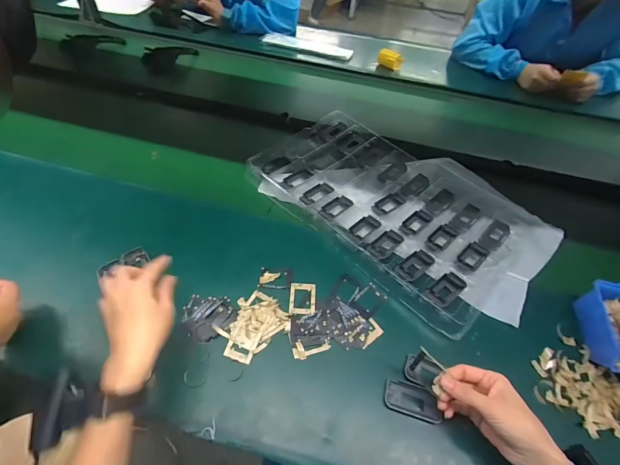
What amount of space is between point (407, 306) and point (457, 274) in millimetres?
112

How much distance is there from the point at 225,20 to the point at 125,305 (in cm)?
114.3

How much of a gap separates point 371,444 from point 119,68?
1.251 meters

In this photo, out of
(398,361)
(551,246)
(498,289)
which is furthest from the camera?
(551,246)

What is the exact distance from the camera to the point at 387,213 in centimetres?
64.0

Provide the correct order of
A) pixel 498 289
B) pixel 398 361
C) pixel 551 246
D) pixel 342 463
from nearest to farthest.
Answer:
pixel 342 463 → pixel 398 361 → pixel 498 289 → pixel 551 246

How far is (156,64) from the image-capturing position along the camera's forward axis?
945 millimetres

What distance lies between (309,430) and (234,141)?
3.366ft

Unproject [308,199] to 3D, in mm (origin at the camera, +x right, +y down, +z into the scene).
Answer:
(-4, -63, 640)

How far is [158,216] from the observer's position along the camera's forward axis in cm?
65.8

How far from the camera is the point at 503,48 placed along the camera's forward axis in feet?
3.571

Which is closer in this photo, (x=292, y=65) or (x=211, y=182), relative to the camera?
(x=211, y=182)

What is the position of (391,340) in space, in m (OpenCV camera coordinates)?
(0.122, 0.162, 0.496)

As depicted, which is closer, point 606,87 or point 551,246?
point 551,246

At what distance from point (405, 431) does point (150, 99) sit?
1.221m

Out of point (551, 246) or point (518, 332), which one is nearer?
point (518, 332)

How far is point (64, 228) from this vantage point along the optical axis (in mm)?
607

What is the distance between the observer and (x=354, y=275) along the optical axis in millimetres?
567

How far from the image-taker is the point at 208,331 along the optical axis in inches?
18.90

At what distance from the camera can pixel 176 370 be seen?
450 millimetres

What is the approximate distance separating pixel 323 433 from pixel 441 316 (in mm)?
230

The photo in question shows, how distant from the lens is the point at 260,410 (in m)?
0.431

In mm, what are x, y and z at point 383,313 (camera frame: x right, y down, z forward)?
(115, 127, 518)
